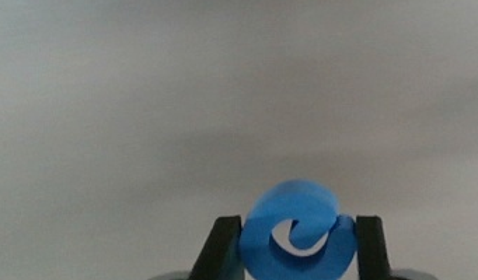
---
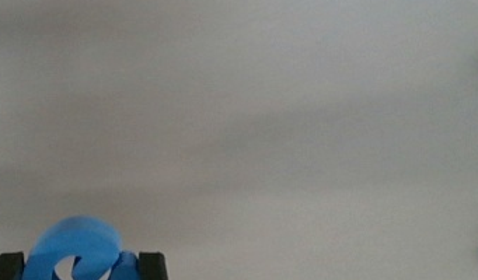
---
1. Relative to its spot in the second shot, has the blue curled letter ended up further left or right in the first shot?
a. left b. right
b. right
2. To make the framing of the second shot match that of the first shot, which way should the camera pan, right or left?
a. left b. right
a. left
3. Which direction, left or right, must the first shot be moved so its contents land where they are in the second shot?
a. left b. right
a. left
